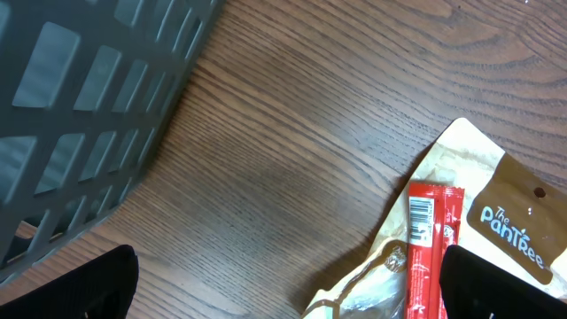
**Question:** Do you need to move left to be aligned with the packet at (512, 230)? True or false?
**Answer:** False.

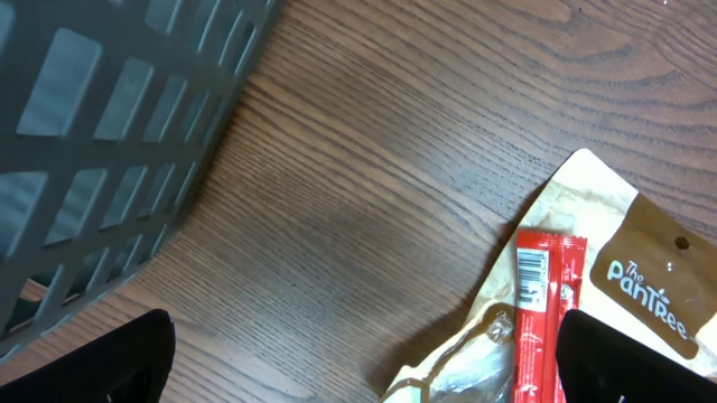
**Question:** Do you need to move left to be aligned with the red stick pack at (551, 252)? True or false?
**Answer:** False.

